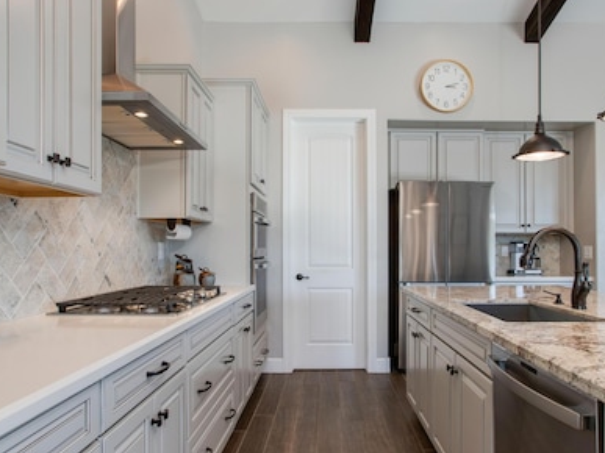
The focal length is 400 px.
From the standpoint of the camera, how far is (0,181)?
1382 mm

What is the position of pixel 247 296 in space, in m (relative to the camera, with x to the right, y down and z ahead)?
(-0.38, 0.50, 2.83)

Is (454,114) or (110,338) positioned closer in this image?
(110,338)

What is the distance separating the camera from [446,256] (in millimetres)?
3692

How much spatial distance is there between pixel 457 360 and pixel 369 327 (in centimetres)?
205

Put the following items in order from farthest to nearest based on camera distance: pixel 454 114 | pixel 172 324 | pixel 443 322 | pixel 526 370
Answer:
pixel 454 114 → pixel 443 322 → pixel 172 324 → pixel 526 370

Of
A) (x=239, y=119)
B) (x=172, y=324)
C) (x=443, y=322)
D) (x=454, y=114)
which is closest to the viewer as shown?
(x=172, y=324)

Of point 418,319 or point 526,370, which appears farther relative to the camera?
point 418,319

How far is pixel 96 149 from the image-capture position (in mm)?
1620

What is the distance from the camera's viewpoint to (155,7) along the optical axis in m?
2.93

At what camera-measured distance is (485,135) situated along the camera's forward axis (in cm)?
412

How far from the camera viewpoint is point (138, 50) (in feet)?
8.84

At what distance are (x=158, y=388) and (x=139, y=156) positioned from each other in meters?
1.69

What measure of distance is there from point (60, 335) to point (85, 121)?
2.53 ft

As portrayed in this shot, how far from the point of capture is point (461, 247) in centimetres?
370

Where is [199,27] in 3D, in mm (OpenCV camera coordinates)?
(-950, -1867, 3862)

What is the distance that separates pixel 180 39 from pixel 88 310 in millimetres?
2482

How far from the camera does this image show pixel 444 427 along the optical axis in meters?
1.92

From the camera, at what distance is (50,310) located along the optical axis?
1801 millimetres

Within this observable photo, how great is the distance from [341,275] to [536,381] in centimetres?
286

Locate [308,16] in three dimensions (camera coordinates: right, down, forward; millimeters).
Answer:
(79, -2005, 3861)

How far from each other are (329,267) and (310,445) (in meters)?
1.83

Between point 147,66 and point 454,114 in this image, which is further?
point 454,114
